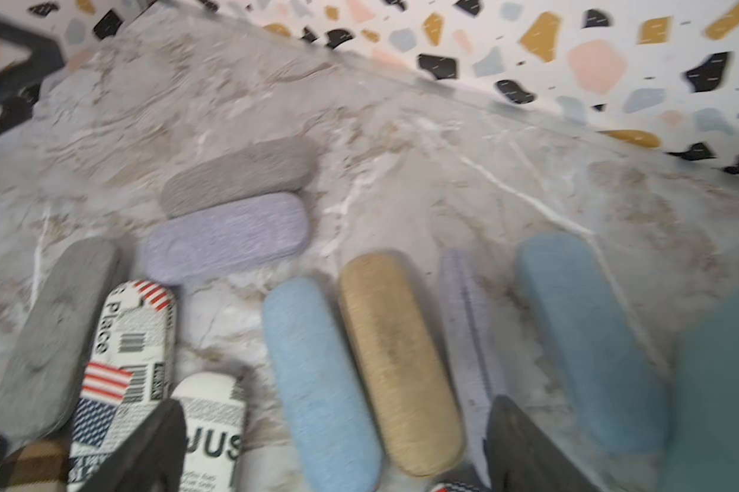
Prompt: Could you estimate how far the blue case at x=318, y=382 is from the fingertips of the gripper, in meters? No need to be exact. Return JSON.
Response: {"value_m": 0.22}

